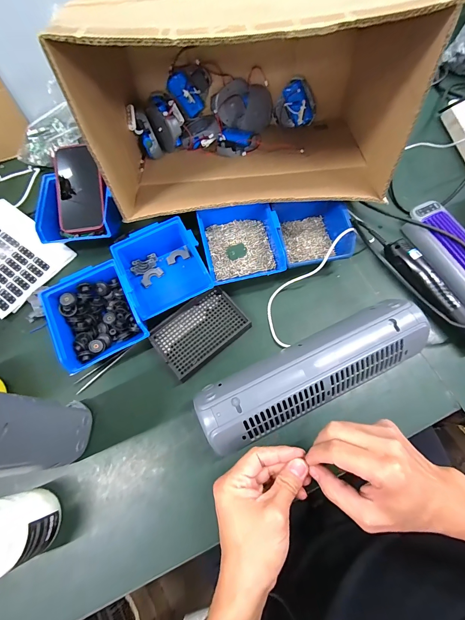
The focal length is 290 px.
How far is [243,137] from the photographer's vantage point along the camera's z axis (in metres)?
0.550

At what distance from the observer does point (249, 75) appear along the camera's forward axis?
545 millimetres

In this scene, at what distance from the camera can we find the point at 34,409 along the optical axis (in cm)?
32.5

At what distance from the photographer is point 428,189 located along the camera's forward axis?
565 millimetres

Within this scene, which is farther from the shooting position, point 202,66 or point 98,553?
point 202,66

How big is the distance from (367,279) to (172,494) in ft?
1.425

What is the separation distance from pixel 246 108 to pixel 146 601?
930 millimetres

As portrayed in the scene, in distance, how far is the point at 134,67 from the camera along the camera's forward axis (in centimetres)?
52.6

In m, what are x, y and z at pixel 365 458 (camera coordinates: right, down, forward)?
(0.117, 0.130, 0.245)

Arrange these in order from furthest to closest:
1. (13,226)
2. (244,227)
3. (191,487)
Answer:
(13,226), (244,227), (191,487)

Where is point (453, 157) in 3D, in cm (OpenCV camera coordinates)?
(43.5, -29.8, 56.6)

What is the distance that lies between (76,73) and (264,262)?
0.327 m

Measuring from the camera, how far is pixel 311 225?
1.664ft

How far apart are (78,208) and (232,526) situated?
1.107 metres

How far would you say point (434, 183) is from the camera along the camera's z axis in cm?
56.7

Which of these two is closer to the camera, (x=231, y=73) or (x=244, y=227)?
(x=244, y=227)

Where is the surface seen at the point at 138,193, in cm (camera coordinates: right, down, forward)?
(-16.3, -20.1, 50.9)

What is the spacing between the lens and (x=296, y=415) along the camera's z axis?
1.172 ft

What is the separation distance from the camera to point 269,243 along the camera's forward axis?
478 mm

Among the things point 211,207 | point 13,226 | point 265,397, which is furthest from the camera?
point 13,226

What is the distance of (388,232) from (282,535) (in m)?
0.485

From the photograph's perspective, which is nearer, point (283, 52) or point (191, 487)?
point (191, 487)

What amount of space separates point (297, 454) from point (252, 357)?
0.167 metres
